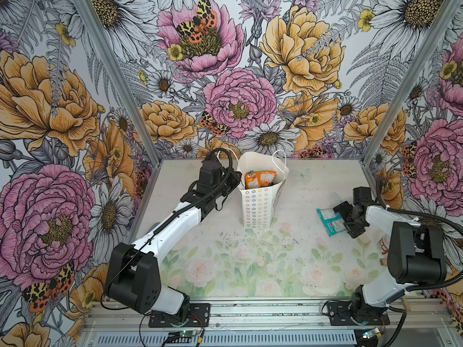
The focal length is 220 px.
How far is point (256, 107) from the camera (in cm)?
103.3
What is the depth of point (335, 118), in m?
1.08
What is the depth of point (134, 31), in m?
0.80
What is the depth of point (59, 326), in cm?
64.2
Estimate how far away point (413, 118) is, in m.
0.91
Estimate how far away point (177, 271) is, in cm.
85.2
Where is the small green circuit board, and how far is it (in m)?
(189, 333), 0.719 m
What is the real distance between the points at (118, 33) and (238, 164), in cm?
64.3
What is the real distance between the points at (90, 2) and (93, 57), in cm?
16.1
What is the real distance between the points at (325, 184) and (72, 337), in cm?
117.2
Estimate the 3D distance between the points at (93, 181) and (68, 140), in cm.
16.6
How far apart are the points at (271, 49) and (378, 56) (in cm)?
42.2
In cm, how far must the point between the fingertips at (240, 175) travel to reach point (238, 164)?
4.4
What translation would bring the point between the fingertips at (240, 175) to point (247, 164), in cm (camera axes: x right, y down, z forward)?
2.3, -5.1, 10.1
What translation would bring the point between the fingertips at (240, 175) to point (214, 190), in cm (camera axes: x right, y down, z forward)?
-5.9, 4.7, -24.2
